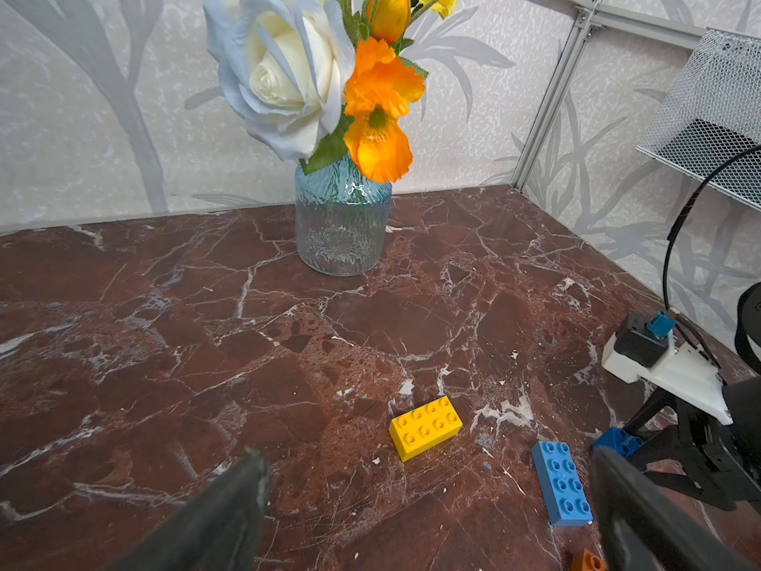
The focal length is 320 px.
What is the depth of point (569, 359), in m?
0.444
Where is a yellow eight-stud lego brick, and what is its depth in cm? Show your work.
Pixel: (432, 423)
Edge pixels: (394, 442), (455, 412)
Apparent size = sqrt((455 - 394)^2 + (442 - 412)^2) = 68 px
Actual size: about 6.5 cm
Depth = focal length * actual size / apparent size = 320 * 6.5 / 68 = 30.6 cm
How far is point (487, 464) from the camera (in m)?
0.313
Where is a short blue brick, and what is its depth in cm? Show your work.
Pixel: (559, 478)
Edge pixels: (541, 489), (579, 478)
Apparent size = sqrt((579 - 541)^2 + (489 - 478)^2) = 40 px
Actual size: about 3.6 cm
Depth = focal length * actual size / apparent size = 320 * 3.6 / 40 = 28.8 cm
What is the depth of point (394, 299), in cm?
44.3
